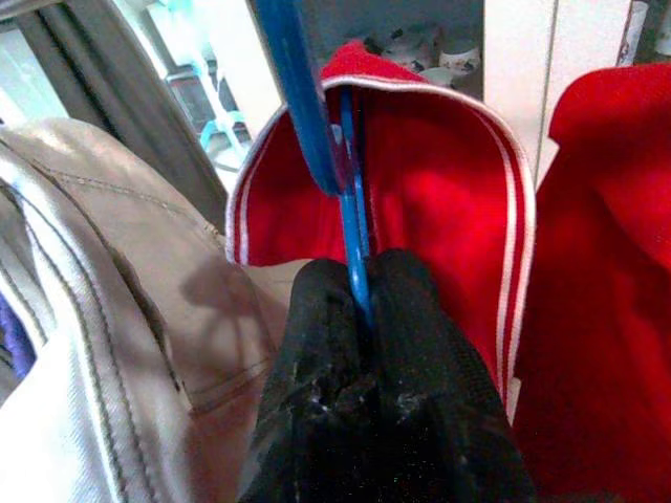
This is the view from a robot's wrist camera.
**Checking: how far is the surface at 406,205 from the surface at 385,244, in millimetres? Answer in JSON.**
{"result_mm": 13}

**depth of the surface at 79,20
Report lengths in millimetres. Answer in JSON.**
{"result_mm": 764}

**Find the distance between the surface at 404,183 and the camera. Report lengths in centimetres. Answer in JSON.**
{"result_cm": 12.8}

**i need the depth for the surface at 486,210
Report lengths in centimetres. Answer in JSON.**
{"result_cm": 11.5}

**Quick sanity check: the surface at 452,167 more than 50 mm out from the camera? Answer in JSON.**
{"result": true}

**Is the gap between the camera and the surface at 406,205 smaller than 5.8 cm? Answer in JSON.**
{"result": false}

